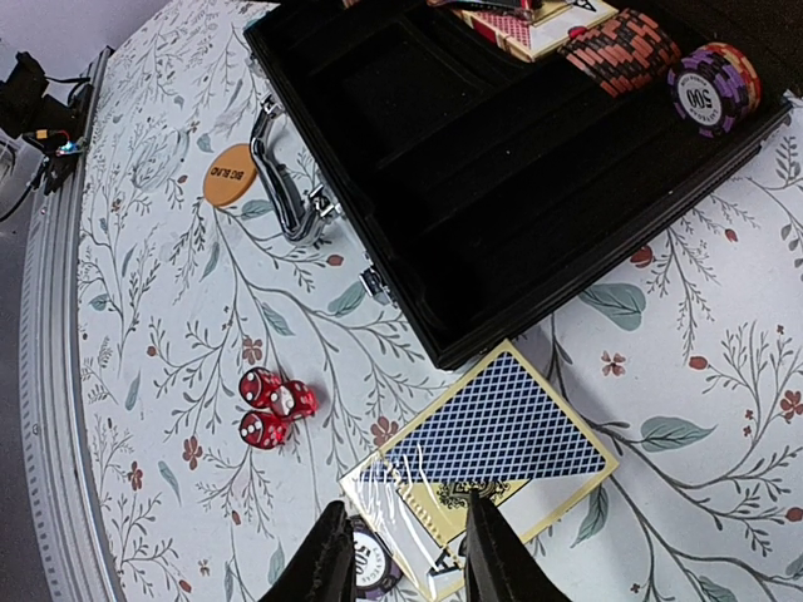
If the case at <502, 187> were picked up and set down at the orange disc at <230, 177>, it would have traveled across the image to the left.
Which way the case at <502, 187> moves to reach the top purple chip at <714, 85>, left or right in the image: right.
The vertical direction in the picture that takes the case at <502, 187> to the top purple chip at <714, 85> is up.
